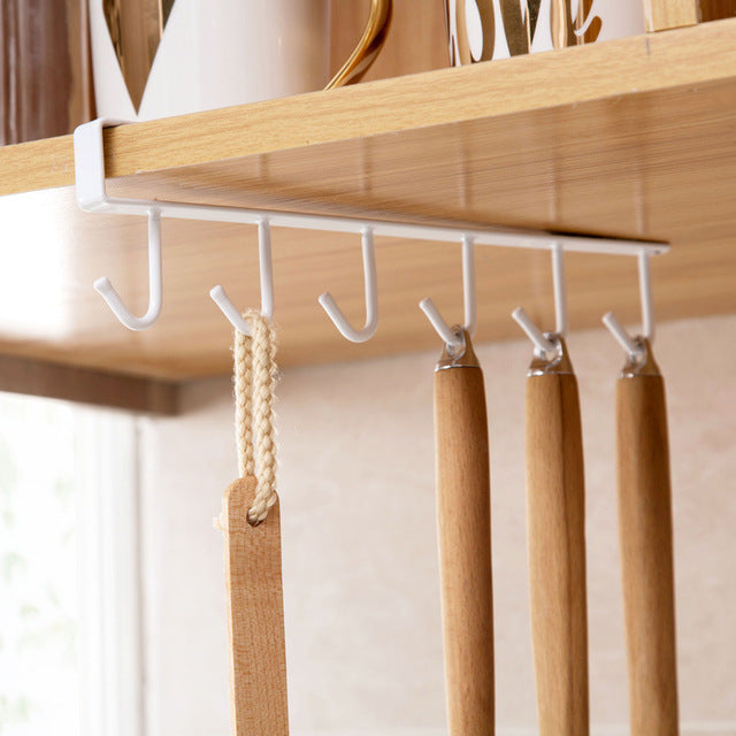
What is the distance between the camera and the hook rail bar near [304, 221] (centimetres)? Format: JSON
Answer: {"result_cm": 71}
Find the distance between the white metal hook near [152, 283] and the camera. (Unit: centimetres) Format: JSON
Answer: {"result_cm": 68}
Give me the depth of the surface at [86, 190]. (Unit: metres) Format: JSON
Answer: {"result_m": 0.64}
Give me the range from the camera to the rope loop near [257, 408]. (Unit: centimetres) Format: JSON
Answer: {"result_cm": 66}
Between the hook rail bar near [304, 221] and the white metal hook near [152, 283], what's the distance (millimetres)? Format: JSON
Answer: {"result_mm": 67}
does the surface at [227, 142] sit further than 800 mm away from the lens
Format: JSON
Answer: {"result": false}
